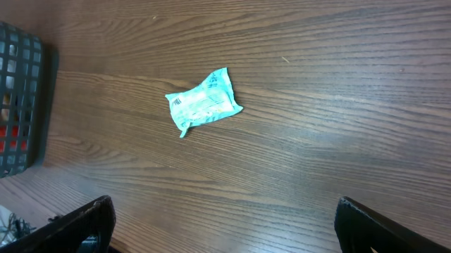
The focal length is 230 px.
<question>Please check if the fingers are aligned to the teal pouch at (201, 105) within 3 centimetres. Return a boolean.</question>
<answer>false</answer>
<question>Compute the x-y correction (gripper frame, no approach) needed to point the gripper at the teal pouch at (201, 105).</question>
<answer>left: 3.7 centimetres / down: 5.1 centimetres</answer>
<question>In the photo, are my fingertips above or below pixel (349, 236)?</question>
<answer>above</answer>
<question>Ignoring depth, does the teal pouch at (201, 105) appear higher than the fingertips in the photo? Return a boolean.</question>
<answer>true</answer>
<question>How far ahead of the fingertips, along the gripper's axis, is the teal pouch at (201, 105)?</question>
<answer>27.1 centimetres</answer>
